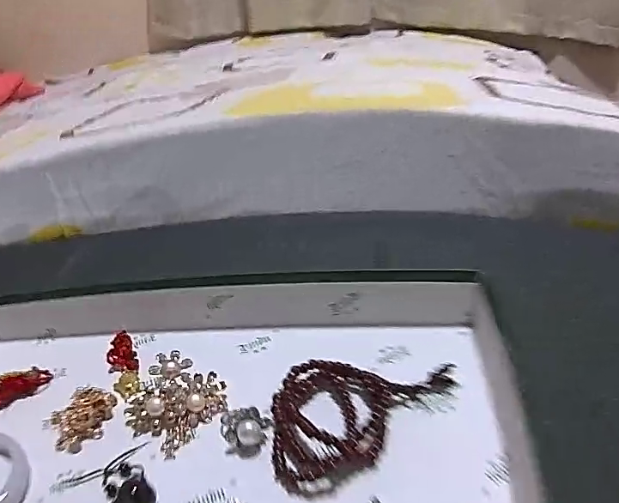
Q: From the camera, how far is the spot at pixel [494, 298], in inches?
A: Approximately 10.0 in.
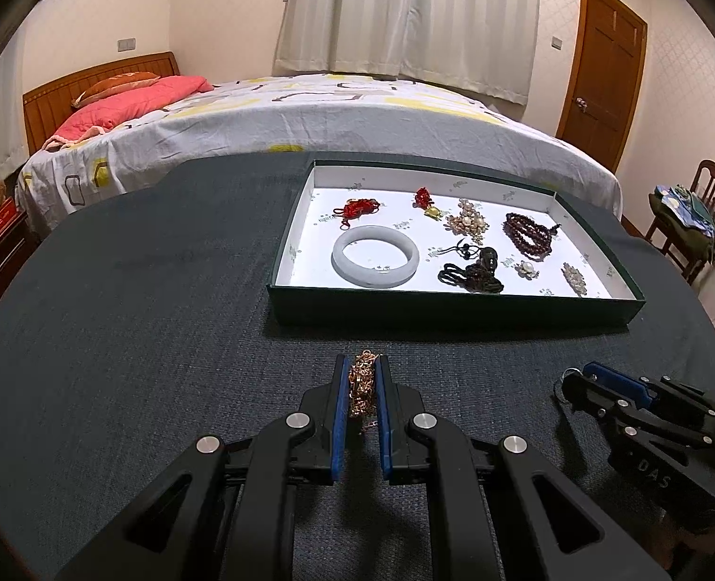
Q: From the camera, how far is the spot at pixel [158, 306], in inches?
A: Approximately 7.2 in.
